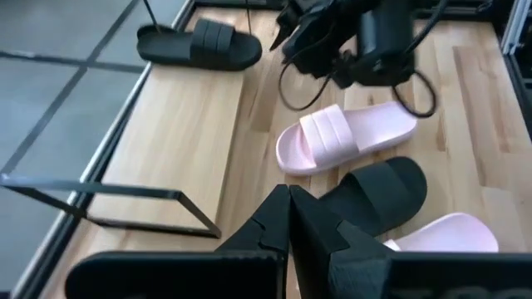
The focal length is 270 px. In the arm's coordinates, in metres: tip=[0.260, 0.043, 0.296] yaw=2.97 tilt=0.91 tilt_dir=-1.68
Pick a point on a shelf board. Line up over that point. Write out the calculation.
Shelf board: at (184, 124)
Spot straight below the gripper: (293, 286)
Offset right in the picture ≈ -0.183 m
Offset up in the picture ≈ 0.254 m
Picture right, in the arm's axes = (cos(yaw), sin(yaw)) = (cos(2.97), sin(2.97)) = (-0.985, 0.171)
Picture up, in the arm's axes = (-sin(yaw), cos(yaw)) = (-0.171, -0.985)
Move = offset right × picture right + offset up × picture up = -0.183 × (-0.985, 0.171) + 0.254 × (-0.171, -0.985) = (0.137, -0.281) m
New position = tip + move = (0.260, 0.043) + (0.137, -0.281) = (0.397, -0.238) m
Distance to move = √(0.137² + (-0.281)²) = 0.313 m
Lined up before the move (within 0.02 m)? 0.313 ≥ 0.02, so no
